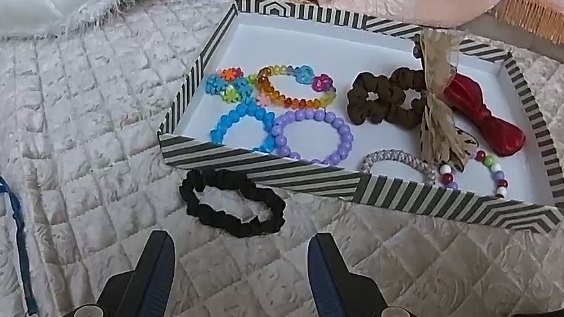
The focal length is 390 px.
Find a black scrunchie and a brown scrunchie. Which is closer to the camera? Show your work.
Black scrunchie: pixel (231, 181), depth ≈ 28.0 cm
Brown scrunchie: pixel (406, 79), depth ≈ 31.3 cm
Compare the depths: 28.0 < 31.3
Closer: black scrunchie
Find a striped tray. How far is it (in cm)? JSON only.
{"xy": [375, 190], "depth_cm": 25.7}
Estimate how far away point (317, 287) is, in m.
0.104
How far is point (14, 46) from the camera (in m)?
0.444
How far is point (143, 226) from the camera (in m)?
0.266
